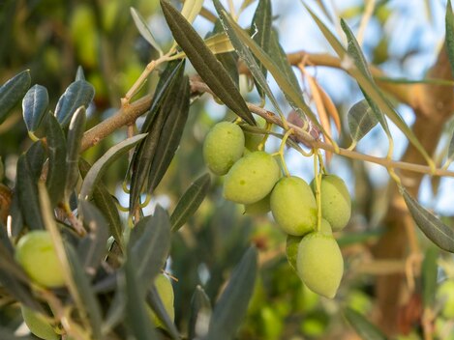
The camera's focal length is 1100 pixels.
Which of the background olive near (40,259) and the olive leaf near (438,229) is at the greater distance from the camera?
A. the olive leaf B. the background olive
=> A
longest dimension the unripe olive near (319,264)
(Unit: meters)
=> 0.023 meters
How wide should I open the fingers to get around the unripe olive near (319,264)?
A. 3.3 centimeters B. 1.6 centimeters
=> B
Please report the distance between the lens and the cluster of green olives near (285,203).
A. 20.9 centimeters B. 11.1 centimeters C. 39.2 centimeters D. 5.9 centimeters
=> C
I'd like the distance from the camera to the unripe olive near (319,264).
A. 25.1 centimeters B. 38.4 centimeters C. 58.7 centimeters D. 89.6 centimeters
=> B
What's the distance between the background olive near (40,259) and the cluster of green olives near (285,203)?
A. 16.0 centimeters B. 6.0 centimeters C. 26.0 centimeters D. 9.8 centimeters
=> D
